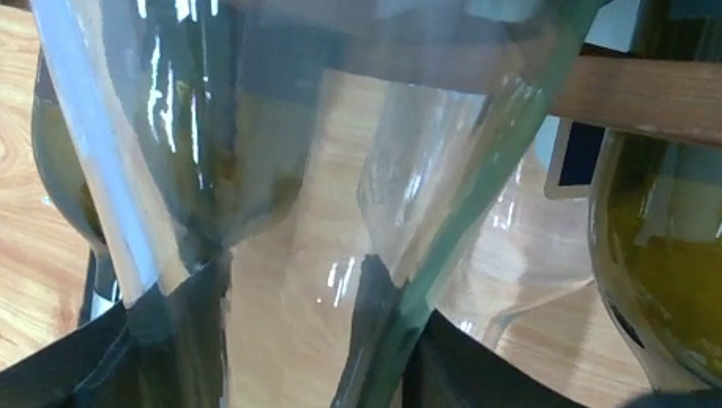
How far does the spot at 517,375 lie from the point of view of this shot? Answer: 3.5in
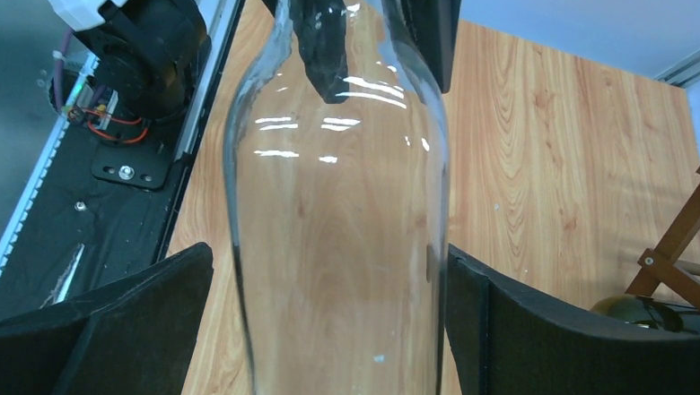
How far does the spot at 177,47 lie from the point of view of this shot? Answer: 12.1in
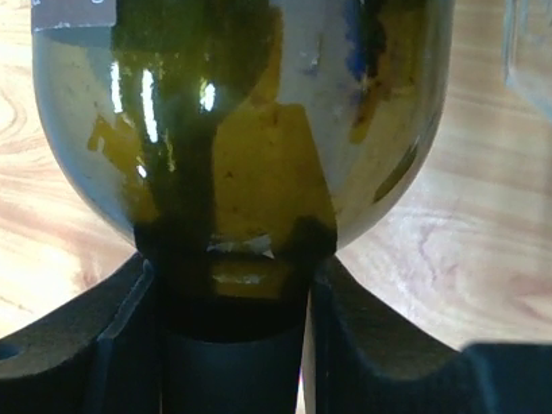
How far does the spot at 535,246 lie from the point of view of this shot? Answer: 9.1in
